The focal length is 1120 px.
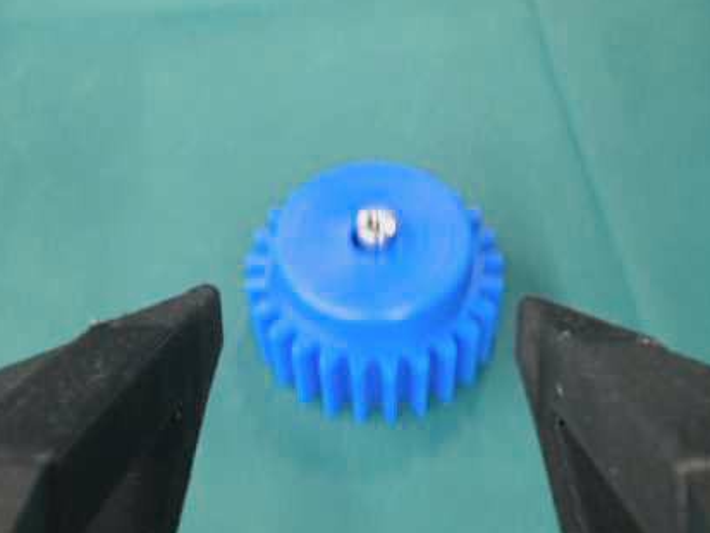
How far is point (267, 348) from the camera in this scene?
339 mm

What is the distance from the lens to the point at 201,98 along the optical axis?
42.3 centimetres

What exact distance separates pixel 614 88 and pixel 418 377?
0.524 ft

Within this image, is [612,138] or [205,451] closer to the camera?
[205,451]

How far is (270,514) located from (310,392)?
0.125 feet

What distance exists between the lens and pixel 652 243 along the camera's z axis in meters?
0.378

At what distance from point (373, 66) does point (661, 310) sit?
0.482 ft

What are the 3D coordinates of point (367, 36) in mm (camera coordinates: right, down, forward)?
(5, -90, 440)

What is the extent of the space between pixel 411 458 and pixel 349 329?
4.7 cm

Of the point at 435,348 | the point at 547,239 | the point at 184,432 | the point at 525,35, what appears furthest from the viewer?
the point at 525,35

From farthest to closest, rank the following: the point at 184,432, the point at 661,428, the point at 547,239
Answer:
the point at 547,239, the point at 184,432, the point at 661,428

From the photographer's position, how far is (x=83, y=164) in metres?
0.406

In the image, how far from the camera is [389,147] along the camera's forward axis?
16.02 inches

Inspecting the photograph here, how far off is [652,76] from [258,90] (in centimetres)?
14.9

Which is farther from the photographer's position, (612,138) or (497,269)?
(612,138)

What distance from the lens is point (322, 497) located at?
32.7 cm

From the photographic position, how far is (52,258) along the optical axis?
1.252 feet

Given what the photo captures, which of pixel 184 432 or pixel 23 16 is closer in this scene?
pixel 184 432

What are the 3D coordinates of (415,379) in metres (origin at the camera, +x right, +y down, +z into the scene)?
(0.018, 0.033, 0.327)

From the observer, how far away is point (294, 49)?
0.437m

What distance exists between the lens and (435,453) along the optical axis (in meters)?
0.335

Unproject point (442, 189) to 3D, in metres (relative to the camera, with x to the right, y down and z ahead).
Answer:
(0.027, -0.023, 0.338)

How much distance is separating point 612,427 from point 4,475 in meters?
0.061
